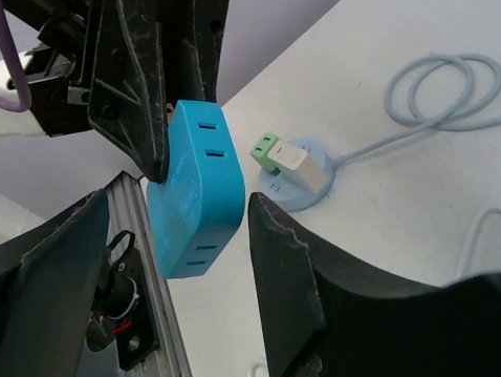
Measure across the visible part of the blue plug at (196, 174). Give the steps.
Physical size: about 7.0 cm
Edges: (196, 102), (196, 275)
Size in the image = 275 - 102 = 173 px
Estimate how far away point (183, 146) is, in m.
0.150
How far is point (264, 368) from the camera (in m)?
0.448
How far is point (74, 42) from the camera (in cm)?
29.7
